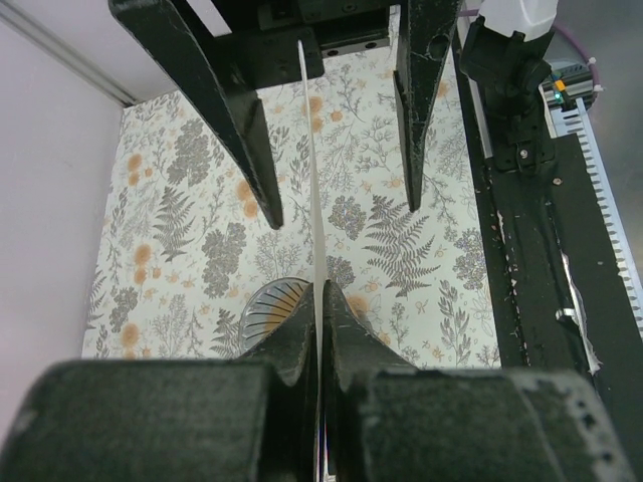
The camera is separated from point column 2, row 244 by 63.4 centimetres.
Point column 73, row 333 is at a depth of 71.6 centimetres.
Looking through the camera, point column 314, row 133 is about 65.7 centimetres away.
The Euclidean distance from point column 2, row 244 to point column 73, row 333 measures 19.5 centimetres.
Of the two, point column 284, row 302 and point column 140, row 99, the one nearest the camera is point column 284, row 302.
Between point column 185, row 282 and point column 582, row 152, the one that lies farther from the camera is point column 185, row 282.
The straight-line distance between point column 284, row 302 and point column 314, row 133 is 32.5 centimetres.
